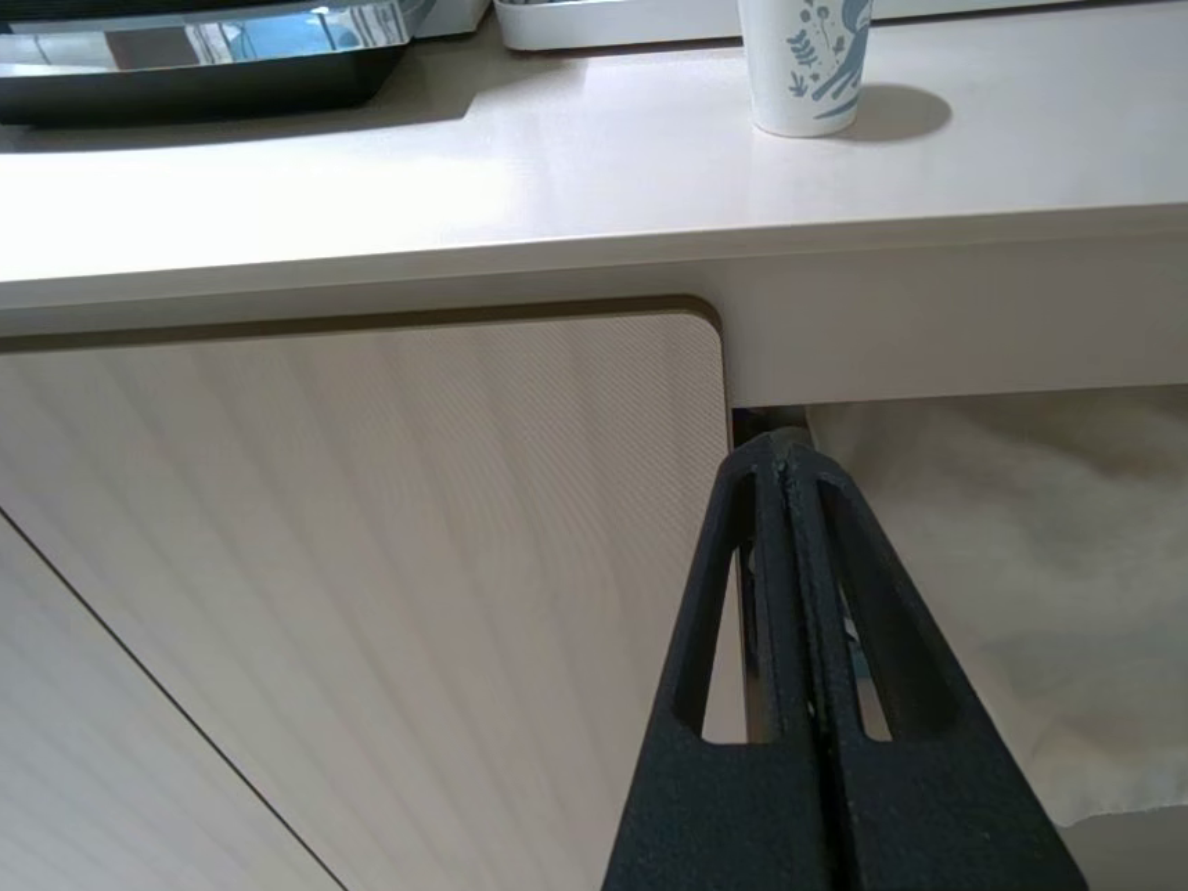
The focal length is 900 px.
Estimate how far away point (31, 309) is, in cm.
41.7
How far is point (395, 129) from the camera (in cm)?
48.7
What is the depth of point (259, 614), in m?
0.564
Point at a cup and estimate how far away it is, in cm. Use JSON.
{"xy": [809, 98], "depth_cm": 43.0}
